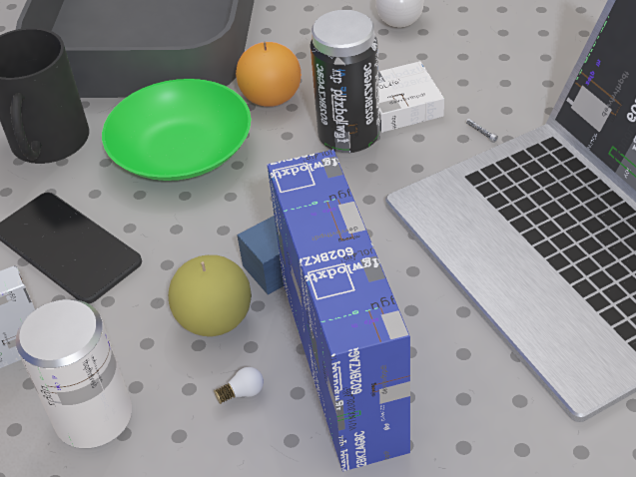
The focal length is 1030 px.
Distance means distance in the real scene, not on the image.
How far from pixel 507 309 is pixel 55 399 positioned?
1.291 ft

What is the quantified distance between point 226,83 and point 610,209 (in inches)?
17.87

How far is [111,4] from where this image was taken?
1296 mm

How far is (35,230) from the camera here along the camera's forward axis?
1026mm

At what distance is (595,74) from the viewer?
102.1cm

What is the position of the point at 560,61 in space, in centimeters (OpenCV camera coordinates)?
(27.7, -20.3, 116.8)

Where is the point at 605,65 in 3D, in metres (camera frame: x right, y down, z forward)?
(0.285, -0.172, 1.010)

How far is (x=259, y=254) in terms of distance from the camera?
3.061 feet

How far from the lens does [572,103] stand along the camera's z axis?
1048mm

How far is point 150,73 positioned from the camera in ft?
3.75

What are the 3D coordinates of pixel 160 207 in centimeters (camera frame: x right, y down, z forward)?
(-16.0, -3.2, 104.8)

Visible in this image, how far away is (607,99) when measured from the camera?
101.1cm

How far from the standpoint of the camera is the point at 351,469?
82.8cm

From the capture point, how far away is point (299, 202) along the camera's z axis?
817 mm

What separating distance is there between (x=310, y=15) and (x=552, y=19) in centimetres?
29.3
